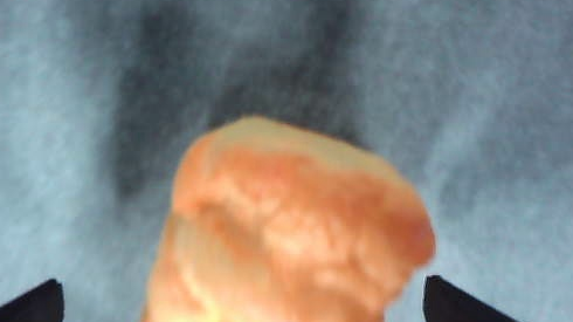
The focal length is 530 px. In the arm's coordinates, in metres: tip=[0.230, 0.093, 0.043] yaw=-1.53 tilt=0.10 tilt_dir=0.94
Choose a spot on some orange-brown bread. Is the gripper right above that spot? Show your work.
Orange-brown bread: pixel (281, 276)
Where the gripper would land: (247, 295)
Error right in the image ~ 0.008 m
Error up in the image ~ 0.014 m
Image right, in the arm's axes = (cos(yaw), sin(yaw)) = (cos(-1.53), sin(-1.53)) = (0.041, -0.999)
Image up, in the arm's axes = (-sin(yaw), cos(yaw)) = (0.999, 0.041)
Move = error right * image right + error up * image up = 0.008 * (0.041, -0.999) + 0.014 * (0.999, 0.041) = (0.014, -0.007) m
New position = tip + move = (0.230, 0.093) + (0.014, -0.007) = (0.244, 0.086) m
Length of the move = sqrt(0.014**2 + (-0.007)**2) = 0.016 m
Lined up (within 0.02 m)? 0.016 < 0.02, so yes
